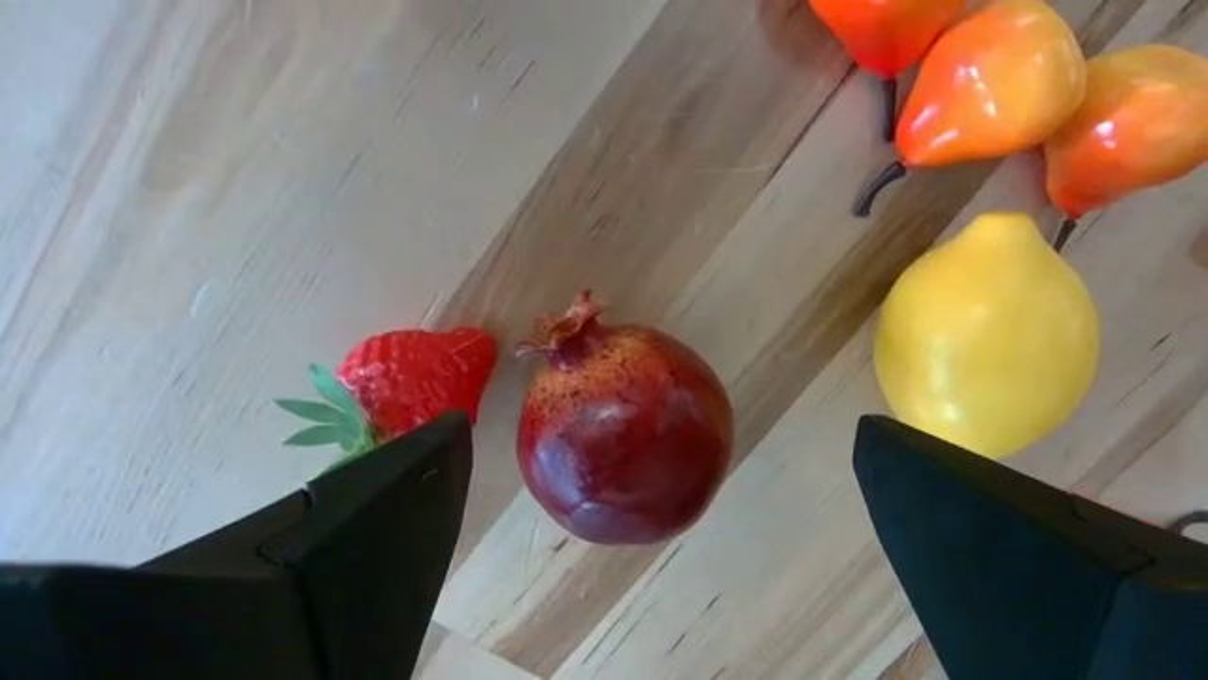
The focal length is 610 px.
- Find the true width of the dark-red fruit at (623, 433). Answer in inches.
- 2in
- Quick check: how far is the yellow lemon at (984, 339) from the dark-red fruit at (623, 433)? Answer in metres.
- 0.08m
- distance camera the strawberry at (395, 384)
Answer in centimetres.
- 13cm
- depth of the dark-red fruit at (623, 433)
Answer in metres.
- 0.12m
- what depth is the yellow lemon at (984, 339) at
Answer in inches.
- 5in
